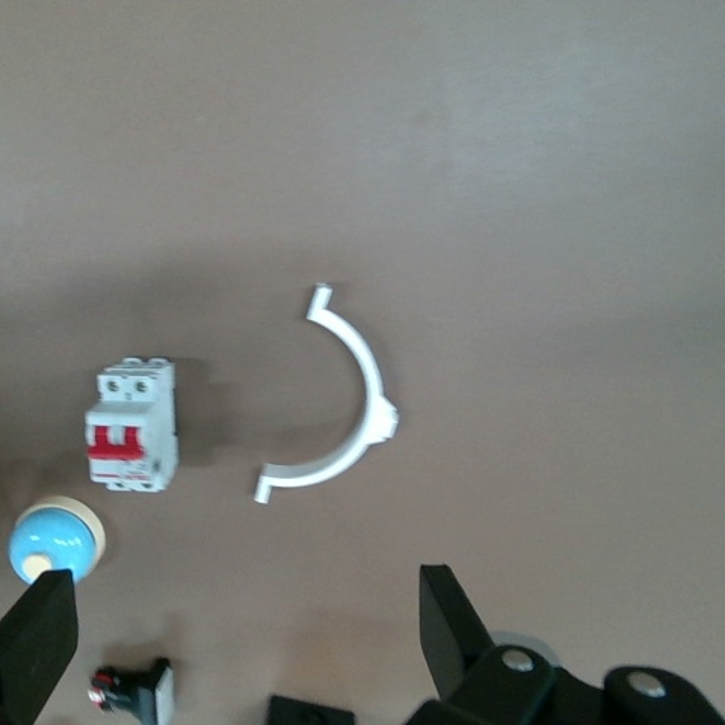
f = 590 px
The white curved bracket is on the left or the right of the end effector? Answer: Right.
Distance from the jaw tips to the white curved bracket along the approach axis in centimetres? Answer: 21.3 cm.
